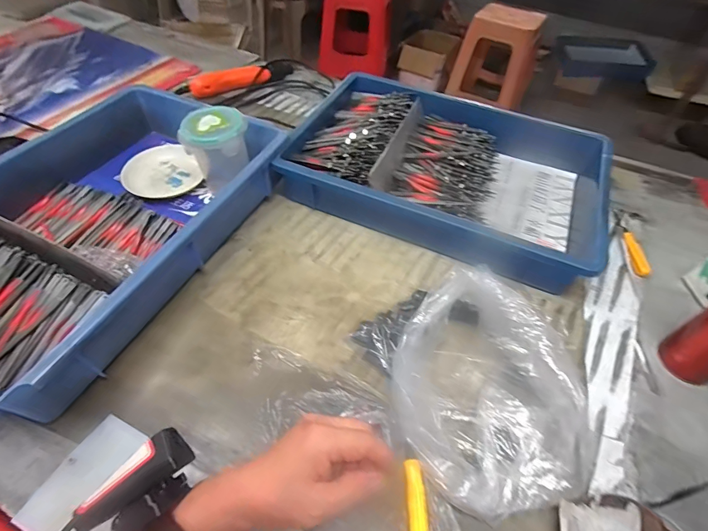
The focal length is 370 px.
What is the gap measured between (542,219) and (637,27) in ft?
6.853

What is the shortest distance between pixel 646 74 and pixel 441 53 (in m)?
1.025

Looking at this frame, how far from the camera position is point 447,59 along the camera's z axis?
1903mm

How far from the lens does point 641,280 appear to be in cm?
48.3

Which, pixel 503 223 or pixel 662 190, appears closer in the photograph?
pixel 503 223

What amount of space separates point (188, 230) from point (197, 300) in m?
0.086

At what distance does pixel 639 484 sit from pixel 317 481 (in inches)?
11.95

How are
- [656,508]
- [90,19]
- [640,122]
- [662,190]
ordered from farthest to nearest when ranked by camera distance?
[640,122]
[90,19]
[662,190]
[656,508]

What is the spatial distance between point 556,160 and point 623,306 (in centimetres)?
27.4

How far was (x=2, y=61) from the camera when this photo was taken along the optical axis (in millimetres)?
756

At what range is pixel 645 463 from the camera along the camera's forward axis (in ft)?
1.146

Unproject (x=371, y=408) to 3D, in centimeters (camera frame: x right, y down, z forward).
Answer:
(1.6, 13.6, 35.2)

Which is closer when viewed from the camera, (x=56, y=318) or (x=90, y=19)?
(x=56, y=318)

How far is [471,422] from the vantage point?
356 mm

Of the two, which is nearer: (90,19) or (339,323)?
(339,323)

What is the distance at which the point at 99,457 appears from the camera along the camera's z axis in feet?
1.069

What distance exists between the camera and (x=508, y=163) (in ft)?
2.045

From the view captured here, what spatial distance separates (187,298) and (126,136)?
324mm

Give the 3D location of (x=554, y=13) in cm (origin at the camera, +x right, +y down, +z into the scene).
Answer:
(102.4, -128.6, 187.7)

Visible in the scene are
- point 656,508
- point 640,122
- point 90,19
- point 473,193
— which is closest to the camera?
point 656,508

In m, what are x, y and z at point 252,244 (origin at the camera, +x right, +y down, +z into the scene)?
(-0.136, -0.029, 0.496)

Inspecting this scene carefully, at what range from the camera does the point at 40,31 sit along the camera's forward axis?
2.685 feet

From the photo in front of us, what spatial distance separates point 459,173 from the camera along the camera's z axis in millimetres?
513
